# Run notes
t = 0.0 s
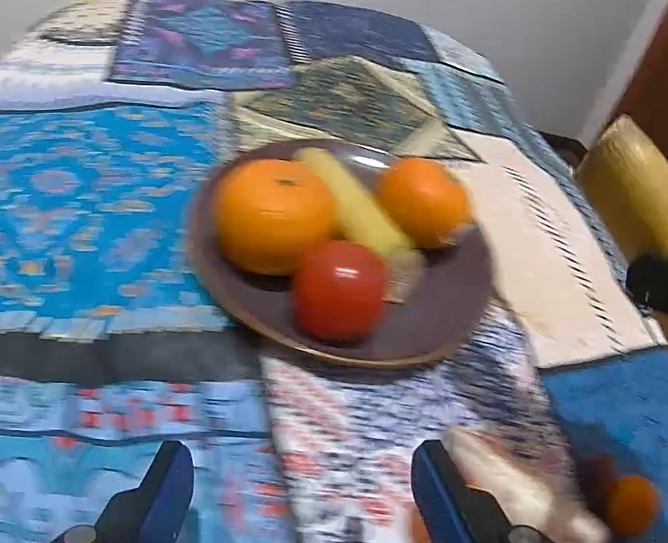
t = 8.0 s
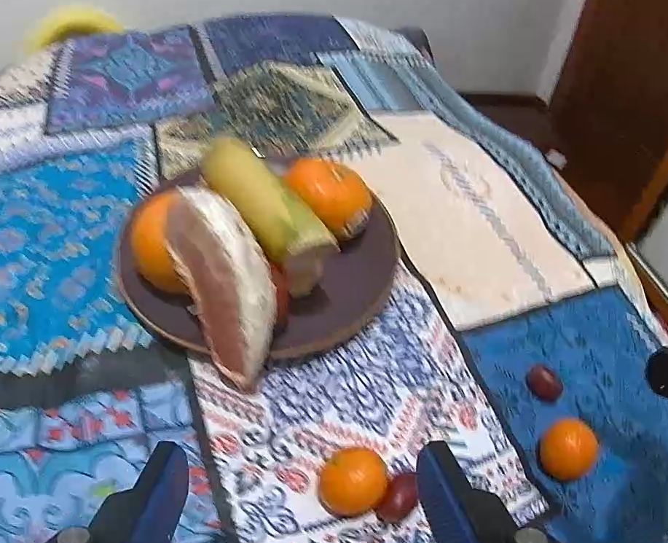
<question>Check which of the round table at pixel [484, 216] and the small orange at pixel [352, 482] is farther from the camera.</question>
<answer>round table</answer>
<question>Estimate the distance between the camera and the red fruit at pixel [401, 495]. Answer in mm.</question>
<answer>192</answer>
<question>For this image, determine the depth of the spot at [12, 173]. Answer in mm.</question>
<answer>352</answer>
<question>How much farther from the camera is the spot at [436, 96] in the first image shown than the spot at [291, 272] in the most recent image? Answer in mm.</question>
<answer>249</answer>
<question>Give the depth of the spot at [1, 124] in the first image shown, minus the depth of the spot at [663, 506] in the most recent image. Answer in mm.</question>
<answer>88</answer>
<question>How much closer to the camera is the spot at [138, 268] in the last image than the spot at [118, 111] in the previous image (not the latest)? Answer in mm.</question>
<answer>73</answer>
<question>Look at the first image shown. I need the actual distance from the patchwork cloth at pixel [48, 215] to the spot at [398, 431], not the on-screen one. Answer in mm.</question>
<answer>238</answer>
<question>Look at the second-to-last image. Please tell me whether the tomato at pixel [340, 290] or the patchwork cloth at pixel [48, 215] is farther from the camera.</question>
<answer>patchwork cloth</answer>
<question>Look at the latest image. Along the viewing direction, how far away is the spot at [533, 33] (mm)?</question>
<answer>1756</answer>
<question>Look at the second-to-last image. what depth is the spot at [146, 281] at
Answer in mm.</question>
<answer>224</answer>
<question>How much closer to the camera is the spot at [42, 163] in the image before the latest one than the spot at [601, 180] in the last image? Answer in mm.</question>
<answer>1475</answer>
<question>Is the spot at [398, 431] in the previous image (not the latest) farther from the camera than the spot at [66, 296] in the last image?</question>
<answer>No</answer>
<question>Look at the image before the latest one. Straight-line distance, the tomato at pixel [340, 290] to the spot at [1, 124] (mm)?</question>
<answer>336</answer>
